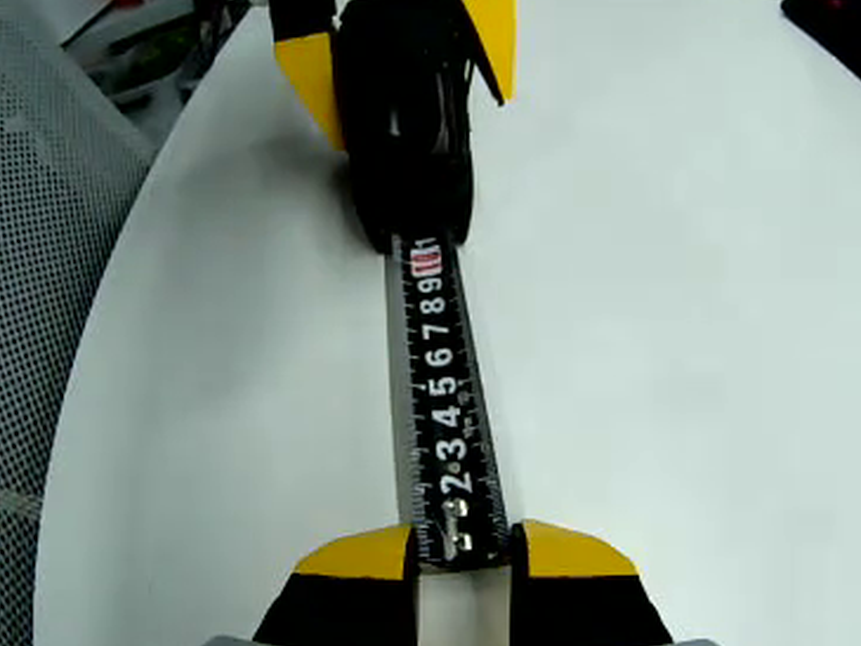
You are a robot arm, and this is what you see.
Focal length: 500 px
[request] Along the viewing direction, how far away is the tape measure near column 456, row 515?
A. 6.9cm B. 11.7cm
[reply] B
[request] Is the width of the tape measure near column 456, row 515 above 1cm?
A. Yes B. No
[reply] A
